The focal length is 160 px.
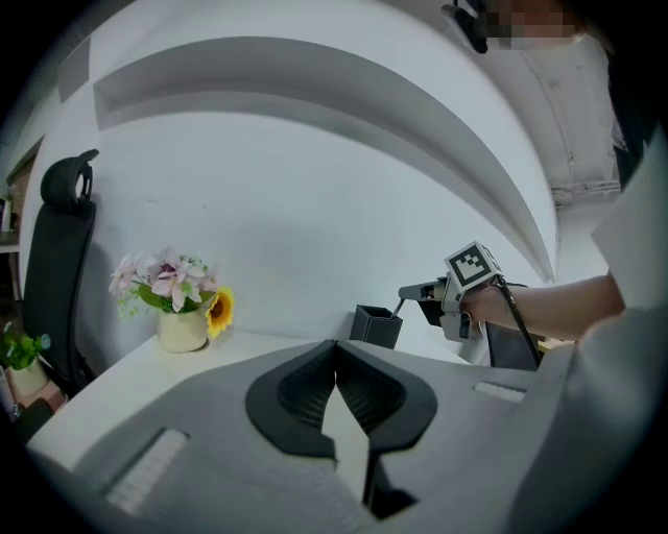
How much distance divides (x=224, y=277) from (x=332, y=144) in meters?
0.45

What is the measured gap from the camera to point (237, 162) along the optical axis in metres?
0.31

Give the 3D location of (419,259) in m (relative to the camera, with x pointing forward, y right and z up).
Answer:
(0.472, 0.274, 0.021)

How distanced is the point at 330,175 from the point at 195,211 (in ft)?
1.15

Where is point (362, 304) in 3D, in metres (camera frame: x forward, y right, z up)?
(0.432, 0.080, -0.108)

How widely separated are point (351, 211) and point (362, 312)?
0.26 m

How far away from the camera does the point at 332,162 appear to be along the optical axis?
0.37 meters

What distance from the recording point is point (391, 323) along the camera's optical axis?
1.081ft

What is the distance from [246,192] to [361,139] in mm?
356

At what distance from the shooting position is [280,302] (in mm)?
374

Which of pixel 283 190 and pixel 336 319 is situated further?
pixel 336 319

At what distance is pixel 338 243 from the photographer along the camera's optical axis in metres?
0.40

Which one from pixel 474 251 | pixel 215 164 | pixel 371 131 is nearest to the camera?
pixel 474 251

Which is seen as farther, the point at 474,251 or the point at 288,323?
the point at 288,323

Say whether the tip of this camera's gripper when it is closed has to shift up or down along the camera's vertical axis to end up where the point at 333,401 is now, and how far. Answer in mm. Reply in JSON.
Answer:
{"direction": "down", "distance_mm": 165}

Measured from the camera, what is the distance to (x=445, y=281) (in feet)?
0.78

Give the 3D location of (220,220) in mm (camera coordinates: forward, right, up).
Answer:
(319, -269, 107)

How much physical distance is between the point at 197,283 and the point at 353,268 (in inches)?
13.63

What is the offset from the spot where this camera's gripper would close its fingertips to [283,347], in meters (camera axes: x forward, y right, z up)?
(0.216, -0.123, -0.134)

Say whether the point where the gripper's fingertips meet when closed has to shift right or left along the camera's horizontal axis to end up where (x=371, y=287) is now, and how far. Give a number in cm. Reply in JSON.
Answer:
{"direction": "right", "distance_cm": 9.6}

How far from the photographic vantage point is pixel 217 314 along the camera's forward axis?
247 millimetres

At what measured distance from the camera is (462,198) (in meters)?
0.52

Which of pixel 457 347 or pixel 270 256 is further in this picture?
pixel 457 347

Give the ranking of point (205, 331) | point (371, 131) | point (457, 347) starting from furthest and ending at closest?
point (457, 347) > point (371, 131) > point (205, 331)

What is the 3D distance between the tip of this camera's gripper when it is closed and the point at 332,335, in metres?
0.34

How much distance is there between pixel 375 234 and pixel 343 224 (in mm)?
94

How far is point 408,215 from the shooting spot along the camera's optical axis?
448mm
